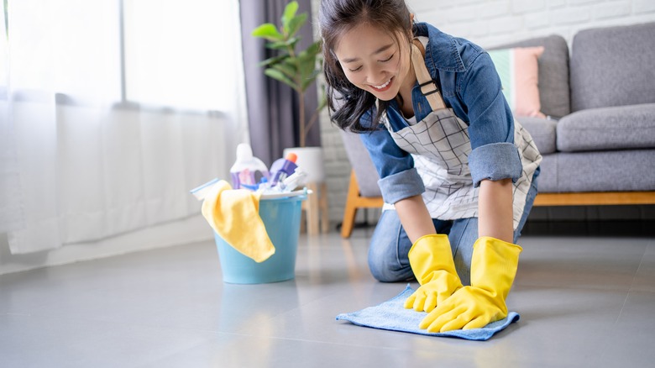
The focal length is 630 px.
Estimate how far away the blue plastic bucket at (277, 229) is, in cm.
165.1
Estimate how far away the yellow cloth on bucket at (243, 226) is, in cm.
153.8
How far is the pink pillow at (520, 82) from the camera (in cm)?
280.5
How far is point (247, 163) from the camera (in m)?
1.76
